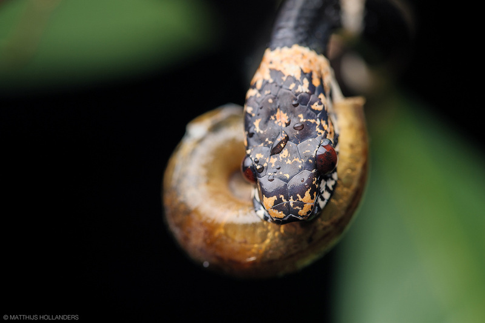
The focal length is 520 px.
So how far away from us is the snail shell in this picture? approximately 2.4 inches
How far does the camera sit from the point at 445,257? approximately 3.5 inches
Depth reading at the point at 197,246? approximately 2.5 inches
